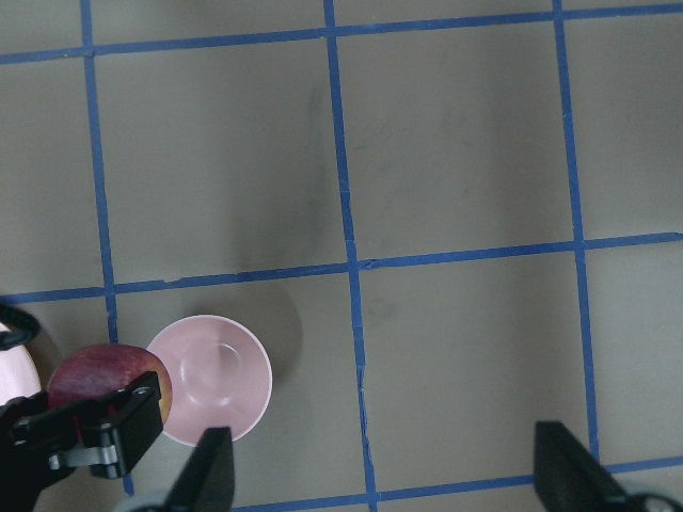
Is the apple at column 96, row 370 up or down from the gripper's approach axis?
It's down.
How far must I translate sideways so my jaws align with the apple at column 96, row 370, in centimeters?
17.1 centimeters to the left, roughly.
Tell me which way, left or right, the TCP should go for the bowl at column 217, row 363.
My answer: left.
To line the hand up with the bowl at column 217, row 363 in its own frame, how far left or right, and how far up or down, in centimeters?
Go 14.1 centimeters to the left and 8.2 centimeters down.
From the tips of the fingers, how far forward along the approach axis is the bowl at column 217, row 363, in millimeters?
Around 326 millimeters forward.
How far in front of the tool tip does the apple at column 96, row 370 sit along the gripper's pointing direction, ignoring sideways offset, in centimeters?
About 15.2 centimeters.
